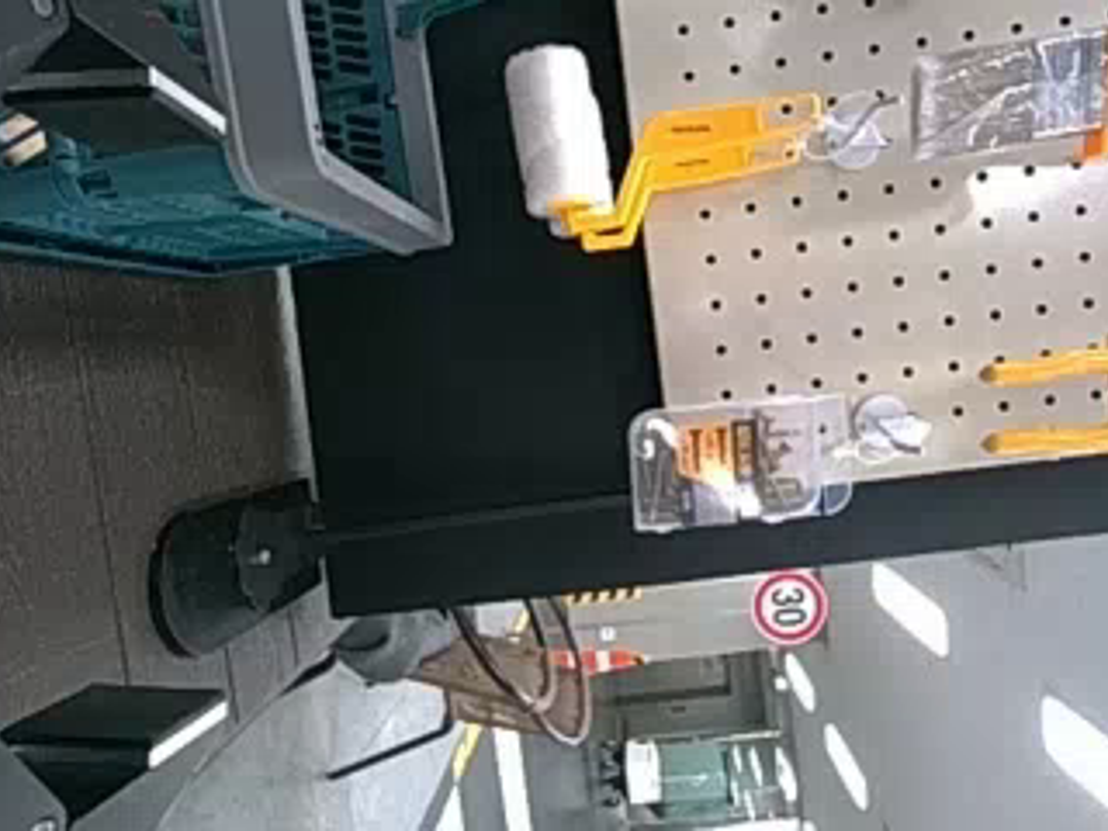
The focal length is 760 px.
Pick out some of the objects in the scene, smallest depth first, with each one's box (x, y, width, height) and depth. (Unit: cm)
1. white paint roller: [506, 45, 107, 190], 37.5 cm
2. clear plastic tool package: [630, 395, 222, 138], 40.4 cm
3. round speed limit sign: [751, 571, 77, 76], 462.2 cm

